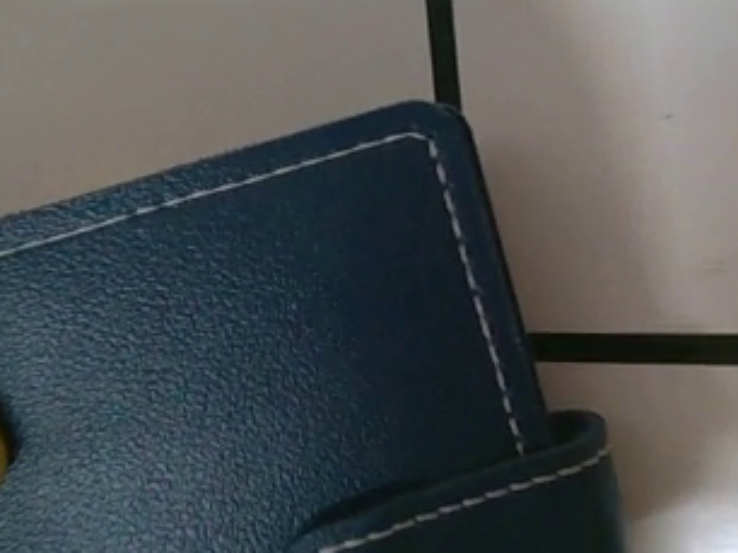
- Does point (302,503) fall at a range of less than 8in from the camera?
- yes
- How much distance separates the camera from point (186,327)?
- 4.2in
- Which sits closer to the camera, point (717,298) or point (126,47), in this frame?
- point (717,298)
- Please estimate how far point (186,327) lies from point (59,544).
- 1.2in
- Say how far point (416,199) is from point (126,47).
- 2.9in
- Find the depth of point (416,199).
- 4.0in
- Estimate depth: point (671,194).
- 4.4in
- please estimate depth for point (59,544)
- 4.5in
